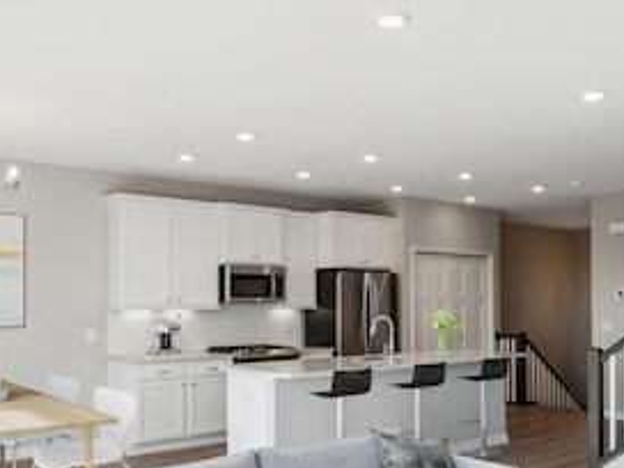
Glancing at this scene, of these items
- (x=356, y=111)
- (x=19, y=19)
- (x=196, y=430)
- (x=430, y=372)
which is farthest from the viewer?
(x=196, y=430)

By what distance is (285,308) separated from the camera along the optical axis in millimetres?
8725

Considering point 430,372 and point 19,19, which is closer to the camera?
point 19,19

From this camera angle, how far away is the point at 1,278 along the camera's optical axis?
6849mm

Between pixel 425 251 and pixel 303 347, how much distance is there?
6.68 feet

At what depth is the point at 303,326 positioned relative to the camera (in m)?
8.85

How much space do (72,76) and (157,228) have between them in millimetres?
3111

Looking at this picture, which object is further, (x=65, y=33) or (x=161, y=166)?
(x=161, y=166)

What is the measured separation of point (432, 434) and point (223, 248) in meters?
3.01

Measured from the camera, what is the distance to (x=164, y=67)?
171 inches

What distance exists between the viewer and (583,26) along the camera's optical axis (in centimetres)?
359

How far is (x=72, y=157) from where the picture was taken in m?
6.91

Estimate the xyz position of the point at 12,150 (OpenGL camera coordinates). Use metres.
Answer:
(-2.56, 0.69, -6.66)

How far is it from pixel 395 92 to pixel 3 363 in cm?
444

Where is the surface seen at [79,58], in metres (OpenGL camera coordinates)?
(-1.25, 0.94, -4.23)

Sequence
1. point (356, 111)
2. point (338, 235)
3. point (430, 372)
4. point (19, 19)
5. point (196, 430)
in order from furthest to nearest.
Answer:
point (338, 235)
point (196, 430)
point (430, 372)
point (356, 111)
point (19, 19)

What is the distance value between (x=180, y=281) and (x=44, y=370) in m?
1.54

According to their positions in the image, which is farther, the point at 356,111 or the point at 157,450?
the point at 157,450

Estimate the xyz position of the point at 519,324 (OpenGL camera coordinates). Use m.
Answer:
(3.30, -1.45, -11.37)

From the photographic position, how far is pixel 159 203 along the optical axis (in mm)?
7543

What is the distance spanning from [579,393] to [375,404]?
6.44 metres

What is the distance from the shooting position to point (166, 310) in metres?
7.79

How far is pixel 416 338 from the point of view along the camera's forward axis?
9223mm
